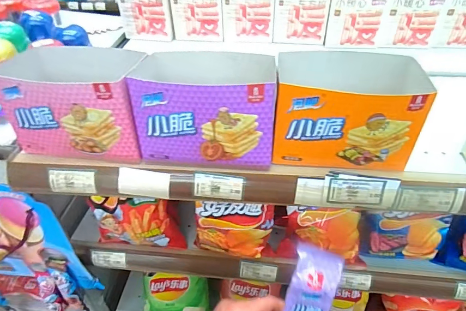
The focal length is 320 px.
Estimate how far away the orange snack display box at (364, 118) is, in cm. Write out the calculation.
Edges: (275, 105), (433, 104)
Actual size ≈ 19.4 cm
Apparent size = √((433 − 275)² + (105 − 104)²) = 158 px
Distance from the camera = focal length × actual size / apparent size = 320 × 19.4 / 158 = 39.3 cm
